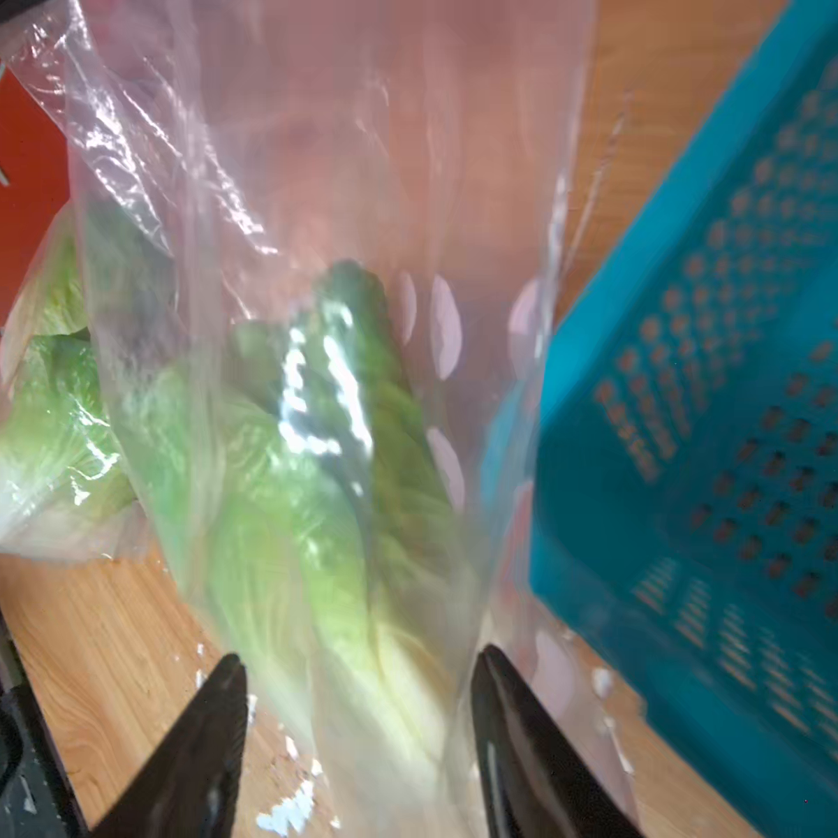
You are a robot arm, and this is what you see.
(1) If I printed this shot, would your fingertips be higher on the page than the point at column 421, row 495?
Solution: no
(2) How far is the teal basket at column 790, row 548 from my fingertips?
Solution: 173 millimetres
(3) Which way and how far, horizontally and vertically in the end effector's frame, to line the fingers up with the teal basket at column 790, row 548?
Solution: right by 155 millimetres and down by 31 millimetres
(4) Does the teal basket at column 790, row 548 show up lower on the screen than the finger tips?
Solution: no
